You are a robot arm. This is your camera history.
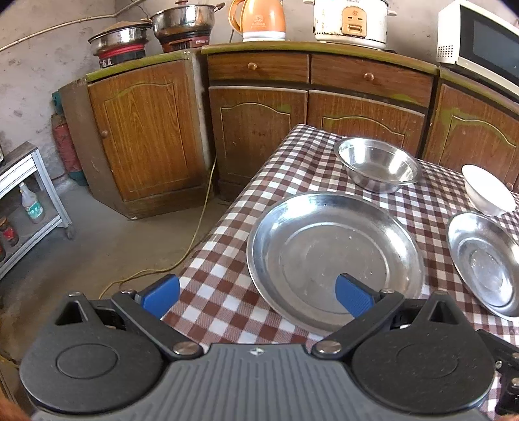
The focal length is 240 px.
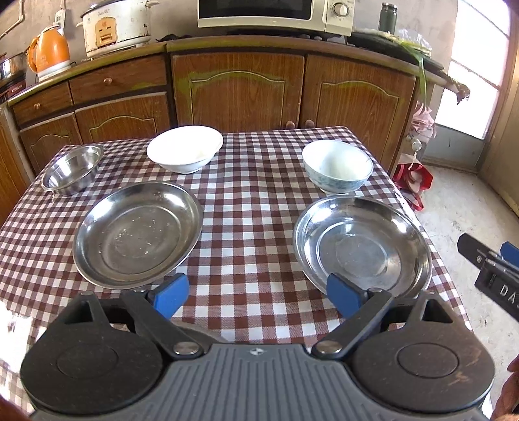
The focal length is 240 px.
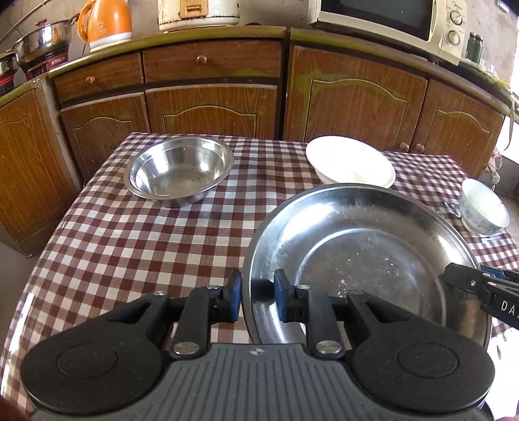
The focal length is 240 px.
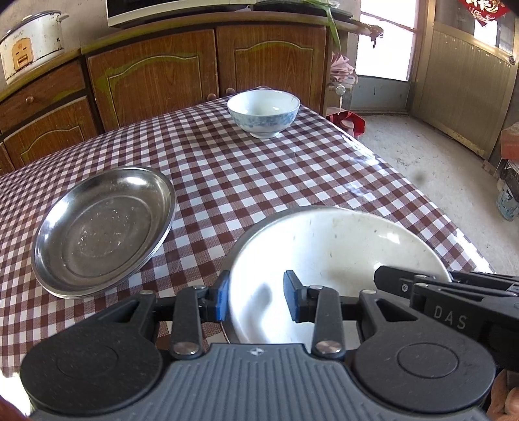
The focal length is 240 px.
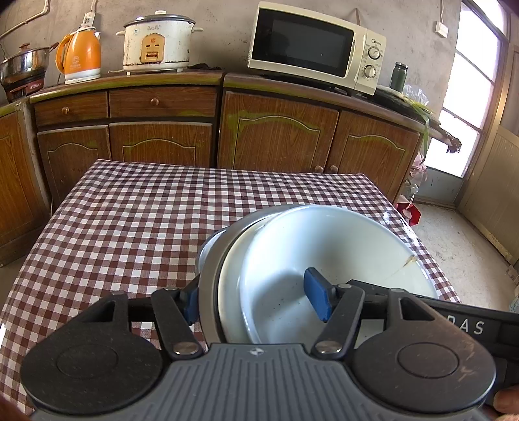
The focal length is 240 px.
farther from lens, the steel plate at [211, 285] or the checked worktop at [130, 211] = checked worktop
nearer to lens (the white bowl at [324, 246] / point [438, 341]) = point [438, 341]
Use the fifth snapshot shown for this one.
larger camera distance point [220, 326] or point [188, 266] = point [188, 266]
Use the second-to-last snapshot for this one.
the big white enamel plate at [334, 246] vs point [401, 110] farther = point [401, 110]
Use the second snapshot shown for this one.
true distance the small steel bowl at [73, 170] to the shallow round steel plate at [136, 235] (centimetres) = 30.0
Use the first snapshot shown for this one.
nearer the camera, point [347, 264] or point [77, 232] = point [347, 264]
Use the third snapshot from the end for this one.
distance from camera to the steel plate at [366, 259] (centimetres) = 18.8
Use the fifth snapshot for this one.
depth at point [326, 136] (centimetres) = 75.0
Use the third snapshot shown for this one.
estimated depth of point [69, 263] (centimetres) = 25.2
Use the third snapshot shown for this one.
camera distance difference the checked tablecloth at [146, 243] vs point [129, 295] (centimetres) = 5.4
